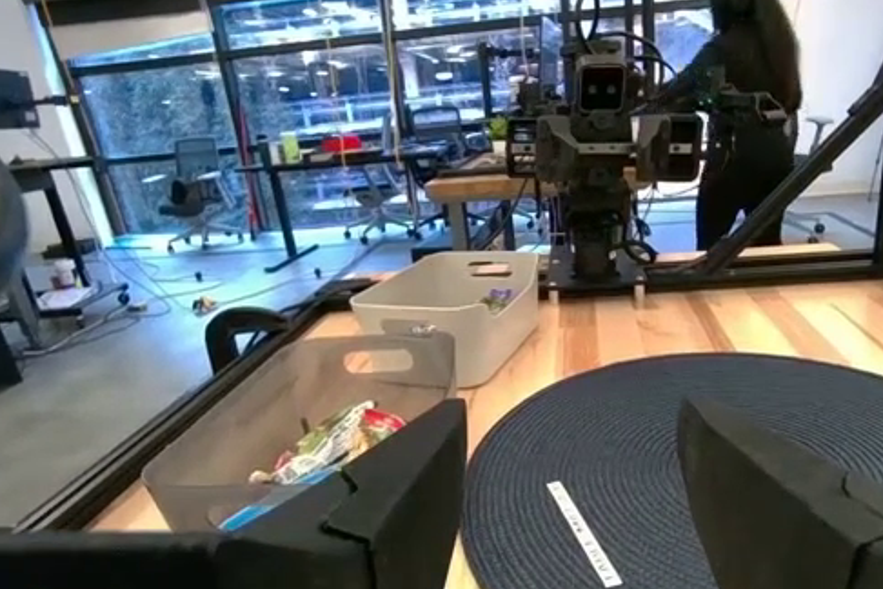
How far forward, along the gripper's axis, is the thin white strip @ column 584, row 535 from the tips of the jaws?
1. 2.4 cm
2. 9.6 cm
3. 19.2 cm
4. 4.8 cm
3
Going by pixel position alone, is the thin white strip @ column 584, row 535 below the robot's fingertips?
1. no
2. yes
2
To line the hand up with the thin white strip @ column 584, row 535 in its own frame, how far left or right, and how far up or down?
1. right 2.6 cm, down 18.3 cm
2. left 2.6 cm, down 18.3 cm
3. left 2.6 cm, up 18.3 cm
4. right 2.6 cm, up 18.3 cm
1
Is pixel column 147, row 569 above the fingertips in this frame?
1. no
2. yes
1
